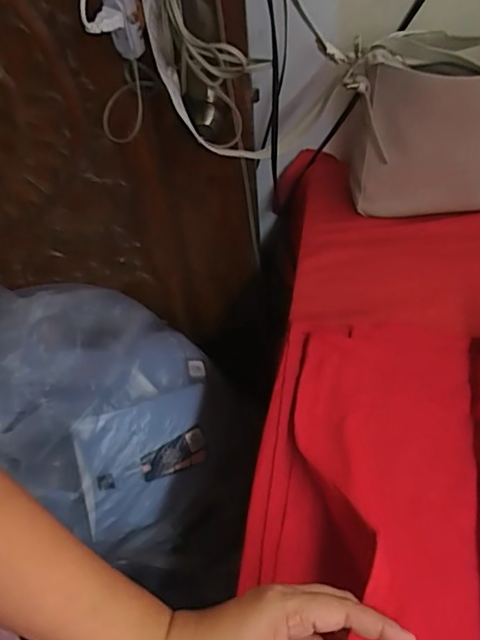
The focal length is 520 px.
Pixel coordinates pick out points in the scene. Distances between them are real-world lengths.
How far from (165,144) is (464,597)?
0.664 m

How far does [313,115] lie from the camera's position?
0.668 metres

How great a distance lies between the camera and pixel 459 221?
28.42 inches

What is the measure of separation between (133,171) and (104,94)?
0.124 meters

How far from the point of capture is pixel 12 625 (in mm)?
313

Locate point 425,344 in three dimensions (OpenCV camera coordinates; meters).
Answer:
(0.217, 0.029, 0.592)

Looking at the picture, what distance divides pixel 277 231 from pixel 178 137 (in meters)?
0.259

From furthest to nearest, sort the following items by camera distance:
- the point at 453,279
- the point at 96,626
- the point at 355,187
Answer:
the point at 355,187 → the point at 453,279 → the point at 96,626

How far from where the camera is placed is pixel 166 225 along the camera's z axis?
90.2 cm

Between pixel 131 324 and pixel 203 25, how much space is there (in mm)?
481

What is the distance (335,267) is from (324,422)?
0.248 m

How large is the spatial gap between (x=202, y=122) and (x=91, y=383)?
0.442m

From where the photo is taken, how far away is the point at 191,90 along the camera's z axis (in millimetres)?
640

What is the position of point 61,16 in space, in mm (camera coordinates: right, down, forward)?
(-208, -356, 637)

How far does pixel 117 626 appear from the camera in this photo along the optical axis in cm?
32.1

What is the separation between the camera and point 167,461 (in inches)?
34.10

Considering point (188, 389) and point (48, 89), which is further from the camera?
point (188, 389)

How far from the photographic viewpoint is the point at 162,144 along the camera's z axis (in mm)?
761

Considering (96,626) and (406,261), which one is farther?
(406,261)

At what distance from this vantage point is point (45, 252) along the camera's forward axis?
37.78 inches

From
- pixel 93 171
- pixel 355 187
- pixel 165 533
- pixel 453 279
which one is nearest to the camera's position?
pixel 453 279

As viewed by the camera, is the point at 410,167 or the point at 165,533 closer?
the point at 410,167

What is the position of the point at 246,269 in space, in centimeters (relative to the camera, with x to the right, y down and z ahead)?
(1.4, -9.5, 98.2)
